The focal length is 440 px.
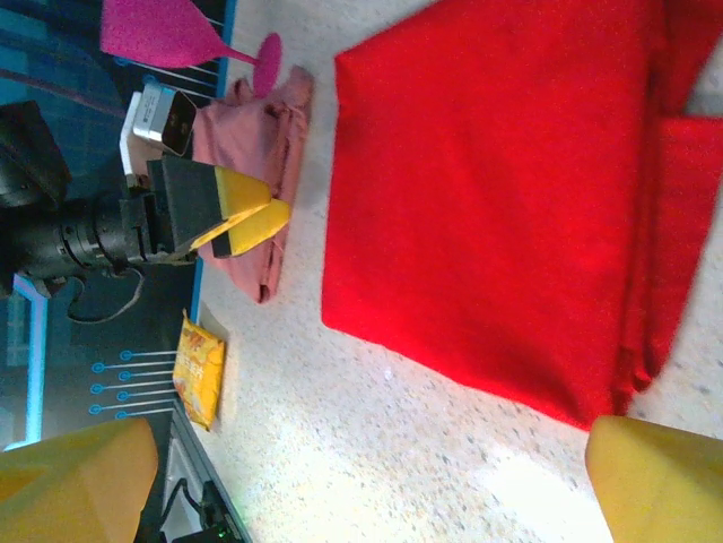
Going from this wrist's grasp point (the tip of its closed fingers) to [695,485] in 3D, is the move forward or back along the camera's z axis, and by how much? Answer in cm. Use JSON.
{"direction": "back", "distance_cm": 2.9}

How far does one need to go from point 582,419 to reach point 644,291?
0.062 metres

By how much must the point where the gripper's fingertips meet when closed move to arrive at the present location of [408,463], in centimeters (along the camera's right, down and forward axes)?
(3.0, 9.5, 21.2)

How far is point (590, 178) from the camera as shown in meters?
0.190

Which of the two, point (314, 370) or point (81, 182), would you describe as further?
point (81, 182)

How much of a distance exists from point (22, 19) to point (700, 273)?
746 mm

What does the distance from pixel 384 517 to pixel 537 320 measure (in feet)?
0.661

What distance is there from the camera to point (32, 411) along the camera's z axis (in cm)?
66.1

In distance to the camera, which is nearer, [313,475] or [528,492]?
[528,492]

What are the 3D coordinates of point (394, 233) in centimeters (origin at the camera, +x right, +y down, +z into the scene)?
(2.0, -2.7, 28.2)

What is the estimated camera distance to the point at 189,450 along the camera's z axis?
69.7cm

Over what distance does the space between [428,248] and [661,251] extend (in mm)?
118

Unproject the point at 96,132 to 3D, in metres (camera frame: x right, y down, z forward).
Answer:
(-0.377, -0.202, 0.619)

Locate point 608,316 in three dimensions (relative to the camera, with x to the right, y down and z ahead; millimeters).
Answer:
(103, 17, 185)

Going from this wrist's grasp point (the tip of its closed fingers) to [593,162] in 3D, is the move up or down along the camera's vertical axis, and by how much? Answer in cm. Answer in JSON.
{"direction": "up", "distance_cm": 8.3}

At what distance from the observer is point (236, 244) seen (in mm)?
372

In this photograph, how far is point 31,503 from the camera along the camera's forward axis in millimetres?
62

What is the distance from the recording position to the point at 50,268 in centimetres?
32.0

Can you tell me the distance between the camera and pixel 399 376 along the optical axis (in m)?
0.316

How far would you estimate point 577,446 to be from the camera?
0.211 m

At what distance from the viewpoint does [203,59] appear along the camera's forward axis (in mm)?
474

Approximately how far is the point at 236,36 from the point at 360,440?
560 mm

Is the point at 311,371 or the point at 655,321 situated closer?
the point at 655,321

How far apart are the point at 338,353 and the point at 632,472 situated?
30.8cm

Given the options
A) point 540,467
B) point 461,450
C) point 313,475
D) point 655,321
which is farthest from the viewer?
point 313,475

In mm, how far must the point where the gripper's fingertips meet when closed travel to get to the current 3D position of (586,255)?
146

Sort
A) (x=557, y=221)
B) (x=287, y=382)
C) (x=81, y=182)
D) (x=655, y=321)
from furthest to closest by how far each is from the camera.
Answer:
(x=81, y=182) → (x=287, y=382) → (x=557, y=221) → (x=655, y=321)
